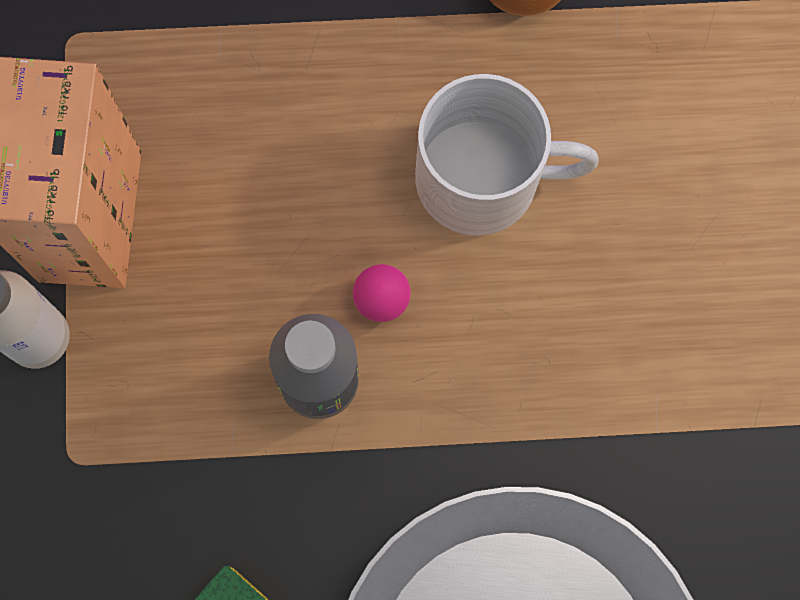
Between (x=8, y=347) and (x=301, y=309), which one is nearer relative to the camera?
(x=8, y=347)

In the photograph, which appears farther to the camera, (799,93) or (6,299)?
(799,93)

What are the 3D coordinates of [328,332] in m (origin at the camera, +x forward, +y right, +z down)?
(0.825, -0.043, 0.020)

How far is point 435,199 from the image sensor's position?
926mm

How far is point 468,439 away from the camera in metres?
0.934

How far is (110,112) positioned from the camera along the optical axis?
86.9 cm

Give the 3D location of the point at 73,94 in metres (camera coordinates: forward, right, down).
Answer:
(0.816, -0.195, -0.123)

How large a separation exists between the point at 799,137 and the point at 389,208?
0.988 ft

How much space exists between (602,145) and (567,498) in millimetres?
262

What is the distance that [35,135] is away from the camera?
81.0cm

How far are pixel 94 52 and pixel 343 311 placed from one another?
0.871 ft

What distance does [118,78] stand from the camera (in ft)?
3.247

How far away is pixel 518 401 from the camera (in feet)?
3.085

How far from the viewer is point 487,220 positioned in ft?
3.053

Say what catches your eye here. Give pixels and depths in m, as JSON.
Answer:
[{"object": "ball", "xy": [381, 293], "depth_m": 0.916}, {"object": "mug", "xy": [487, 154], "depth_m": 0.976}]

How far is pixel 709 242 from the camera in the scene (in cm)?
96.8

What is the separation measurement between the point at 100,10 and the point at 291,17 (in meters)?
0.140

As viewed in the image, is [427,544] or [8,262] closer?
[427,544]
